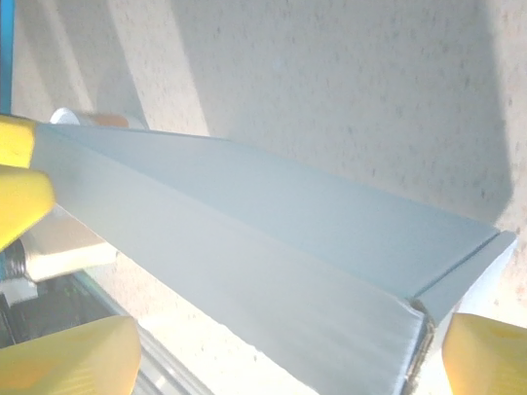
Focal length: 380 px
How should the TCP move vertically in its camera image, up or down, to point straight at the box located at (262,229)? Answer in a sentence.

For the fingers to point right at the box located at (262,229), the wrist-cam view says move up.

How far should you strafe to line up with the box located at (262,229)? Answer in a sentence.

Seen from the wrist camera, the box located at (262,229) is offset from the fingertips by 0.007 m to the left.

